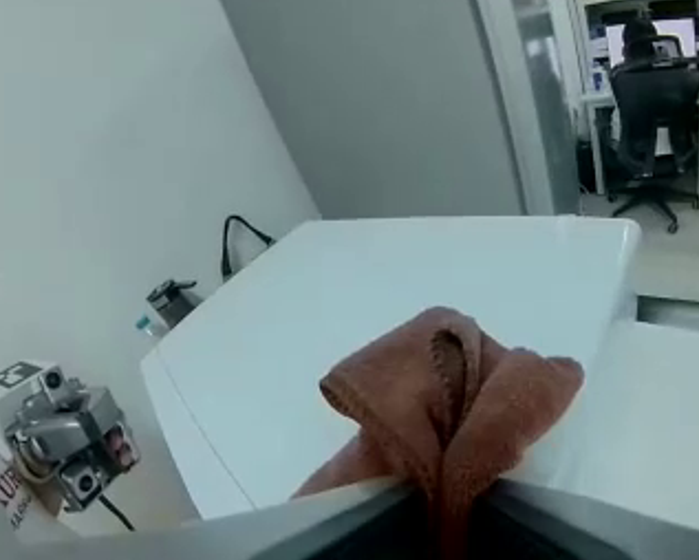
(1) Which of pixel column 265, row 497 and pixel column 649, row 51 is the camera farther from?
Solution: Pixel column 649, row 51
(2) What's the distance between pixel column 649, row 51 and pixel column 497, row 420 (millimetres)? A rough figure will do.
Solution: 2226 mm
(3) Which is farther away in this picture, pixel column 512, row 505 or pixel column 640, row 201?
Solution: Pixel column 640, row 201
